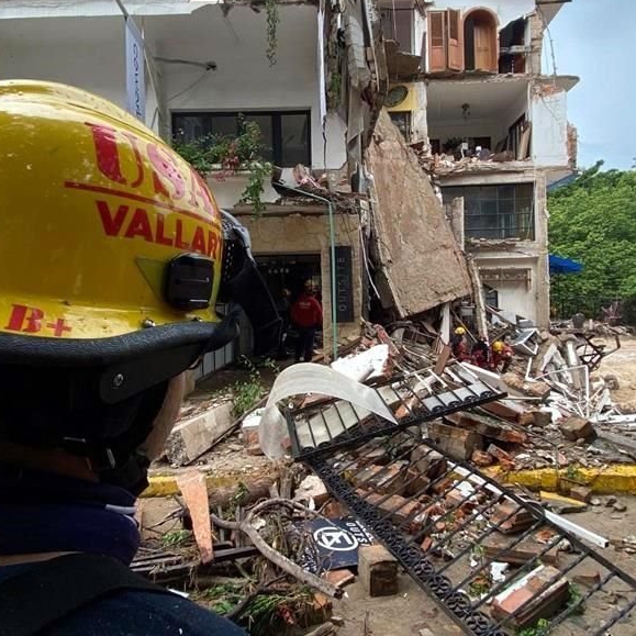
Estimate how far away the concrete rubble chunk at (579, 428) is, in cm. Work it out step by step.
Edge pixels: (558, 428), (595, 428)
True size ≈ 35.7 cm
Apparent size = 595 - 558 = 37 px
Focal length ≈ 560 px
Depth = focal length * true size / apparent size = 560 * 35.7 / 37 = 540.3 cm
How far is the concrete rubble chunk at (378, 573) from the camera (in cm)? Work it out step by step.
Edge pixels: (377, 543), (377, 597)
True size ≈ 31.6 cm
Apparent size = 597 - 543 = 54 px
Depth = focal length * true size / apparent size = 560 * 31.6 / 54 = 327.7 cm
